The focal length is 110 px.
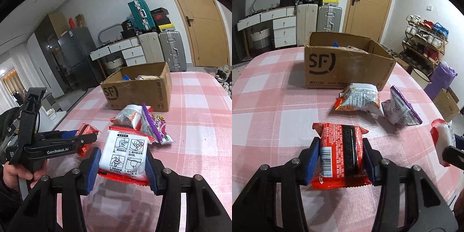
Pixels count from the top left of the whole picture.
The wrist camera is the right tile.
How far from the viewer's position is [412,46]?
1306 mm

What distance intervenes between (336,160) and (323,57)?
17.9 cm

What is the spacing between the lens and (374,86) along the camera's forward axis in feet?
0.69

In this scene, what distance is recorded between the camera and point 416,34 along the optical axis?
107.0 cm

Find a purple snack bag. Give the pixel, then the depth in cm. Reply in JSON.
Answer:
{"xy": [402, 108], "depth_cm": 18.1}

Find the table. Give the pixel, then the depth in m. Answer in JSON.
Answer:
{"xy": [263, 106], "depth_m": 0.189}

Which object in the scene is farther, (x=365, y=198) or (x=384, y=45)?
(x=384, y=45)

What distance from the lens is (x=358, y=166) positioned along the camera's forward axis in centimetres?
9.6

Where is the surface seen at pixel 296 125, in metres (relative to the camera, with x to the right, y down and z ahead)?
(-0.094, 0.018, 0.184)

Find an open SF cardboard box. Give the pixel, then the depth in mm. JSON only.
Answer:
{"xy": [349, 71], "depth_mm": 220}

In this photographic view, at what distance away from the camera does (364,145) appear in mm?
105

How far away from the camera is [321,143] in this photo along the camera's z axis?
0.10m

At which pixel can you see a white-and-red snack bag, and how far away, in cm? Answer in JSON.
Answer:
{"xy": [359, 98], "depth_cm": 19.2}

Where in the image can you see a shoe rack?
[425,44]

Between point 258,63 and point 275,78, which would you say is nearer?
point 275,78

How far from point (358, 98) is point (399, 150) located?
0.13 metres

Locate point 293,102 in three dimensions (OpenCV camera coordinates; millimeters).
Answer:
(-116, -29, 213)

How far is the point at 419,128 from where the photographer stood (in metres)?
0.24

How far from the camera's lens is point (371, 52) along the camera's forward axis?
303mm

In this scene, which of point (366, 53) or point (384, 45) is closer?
point (366, 53)

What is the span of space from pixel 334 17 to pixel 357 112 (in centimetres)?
173.9

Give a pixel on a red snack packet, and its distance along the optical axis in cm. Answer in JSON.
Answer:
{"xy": [340, 152], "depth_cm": 9.8}

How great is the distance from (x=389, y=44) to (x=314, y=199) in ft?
9.68
